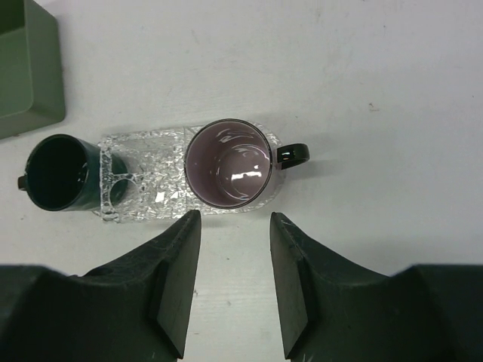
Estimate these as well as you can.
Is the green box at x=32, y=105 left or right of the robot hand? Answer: left
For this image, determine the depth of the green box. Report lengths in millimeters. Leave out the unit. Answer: 390
